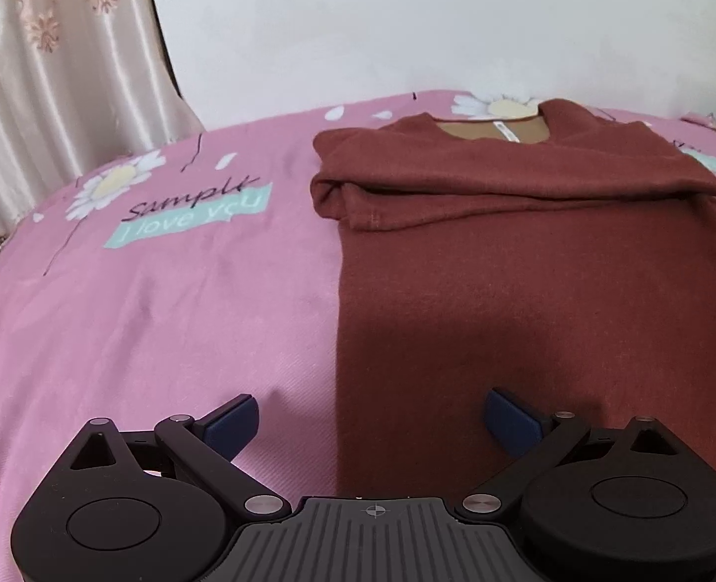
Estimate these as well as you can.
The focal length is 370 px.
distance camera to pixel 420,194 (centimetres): 26.9
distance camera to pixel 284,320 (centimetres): 21.4
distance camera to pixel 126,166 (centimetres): 49.4
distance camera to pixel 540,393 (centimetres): 14.2
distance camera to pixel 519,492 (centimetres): 6.2
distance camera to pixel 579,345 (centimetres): 15.6
